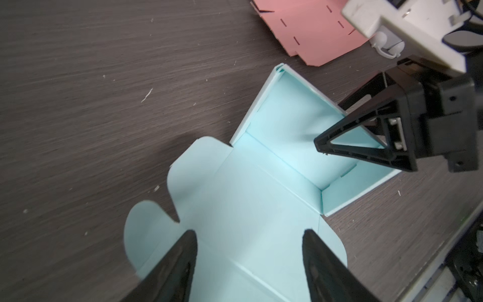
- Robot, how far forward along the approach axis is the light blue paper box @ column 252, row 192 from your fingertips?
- About 0.084 meters, forward only.
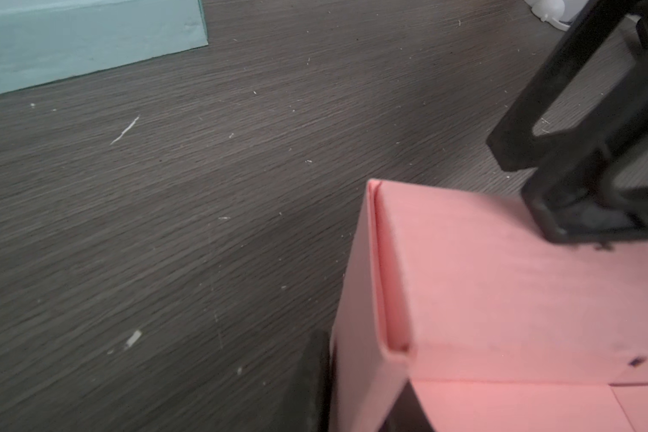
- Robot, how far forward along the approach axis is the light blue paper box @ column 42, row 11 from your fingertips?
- About 0.126 meters, forward only.
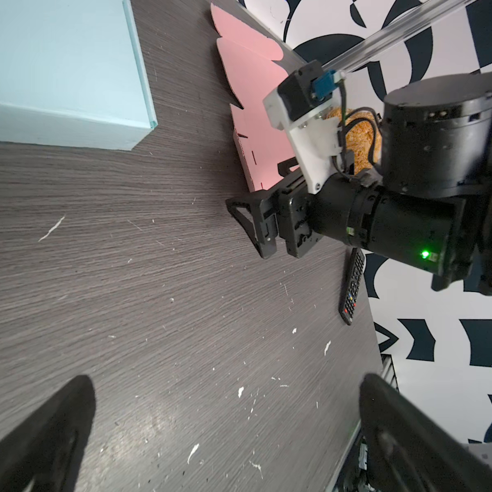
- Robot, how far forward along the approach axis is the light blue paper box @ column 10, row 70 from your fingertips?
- About 0.115 meters, forward only.
